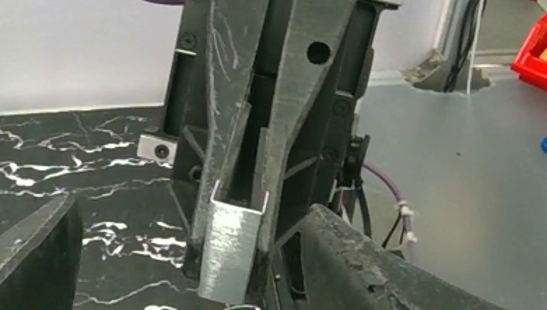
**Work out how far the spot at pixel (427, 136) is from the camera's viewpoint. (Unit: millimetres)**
Its depth is about 764 mm.

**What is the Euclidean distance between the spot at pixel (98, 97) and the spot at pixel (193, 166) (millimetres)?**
Straight line: 642 mm.

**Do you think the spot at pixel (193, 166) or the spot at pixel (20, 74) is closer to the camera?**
The spot at pixel (193, 166) is in front.

